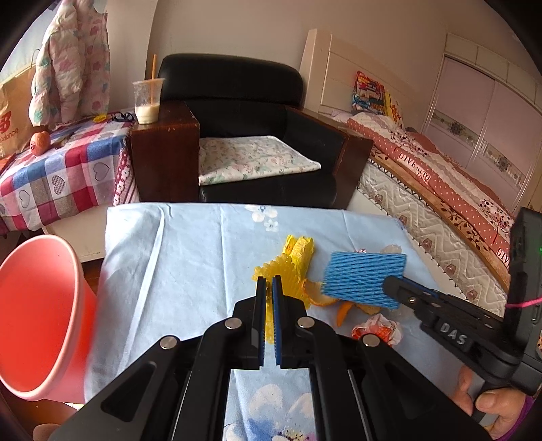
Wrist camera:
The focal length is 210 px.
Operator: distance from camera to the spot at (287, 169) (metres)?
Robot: 0.720 metres
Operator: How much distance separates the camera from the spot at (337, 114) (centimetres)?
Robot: 127.1 centimetres
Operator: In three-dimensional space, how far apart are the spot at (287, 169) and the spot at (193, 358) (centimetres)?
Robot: 71.2 centimetres
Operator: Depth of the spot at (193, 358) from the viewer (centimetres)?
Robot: 6.5 centimetres
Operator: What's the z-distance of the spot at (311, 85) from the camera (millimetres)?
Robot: 1057 millimetres
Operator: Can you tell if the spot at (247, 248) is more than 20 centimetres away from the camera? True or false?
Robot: true
